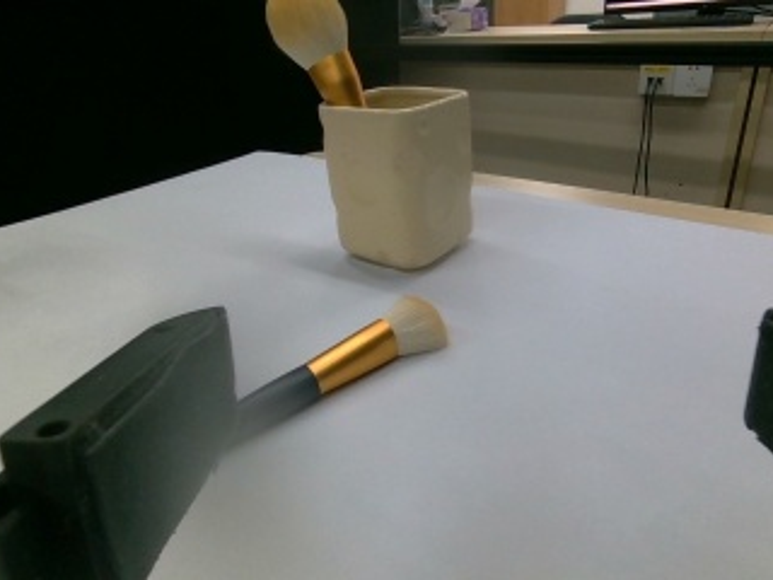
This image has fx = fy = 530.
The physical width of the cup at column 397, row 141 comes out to 4 inches.
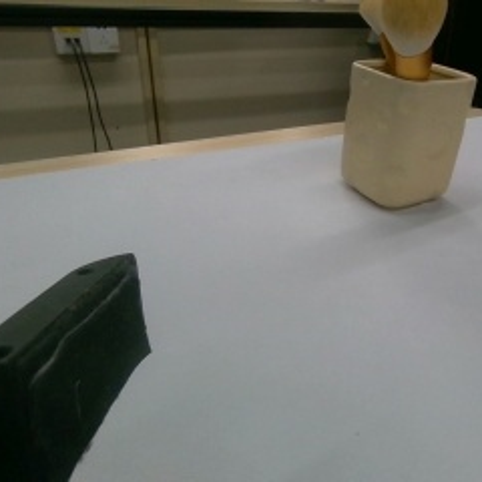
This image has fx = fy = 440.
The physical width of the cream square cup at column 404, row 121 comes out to 4 inches.
